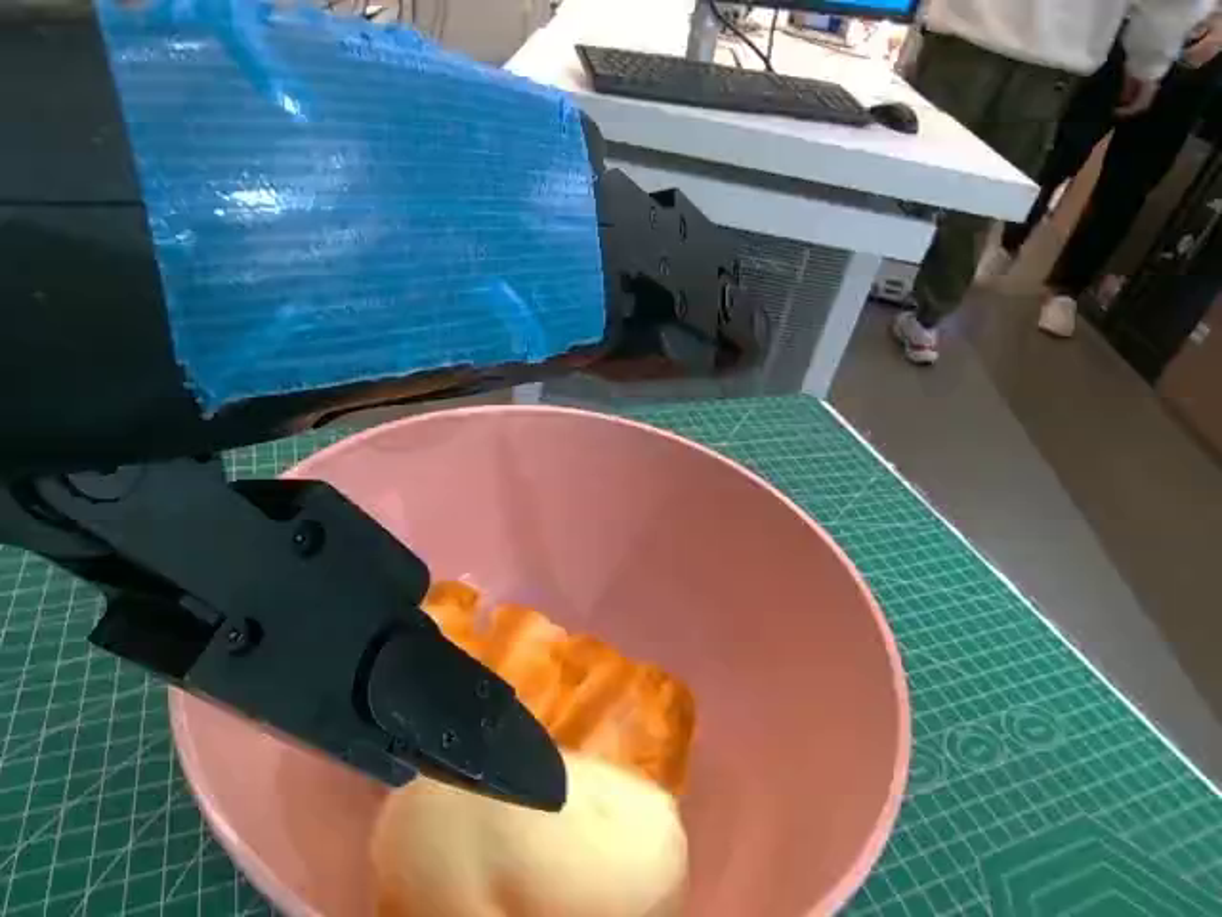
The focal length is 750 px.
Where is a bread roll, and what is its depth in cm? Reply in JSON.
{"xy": [455, 854], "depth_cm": 16.3}
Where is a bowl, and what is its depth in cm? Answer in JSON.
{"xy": [608, 524], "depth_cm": 29.2}
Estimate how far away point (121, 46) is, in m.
0.06
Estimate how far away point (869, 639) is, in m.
0.22
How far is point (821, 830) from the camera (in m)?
0.19
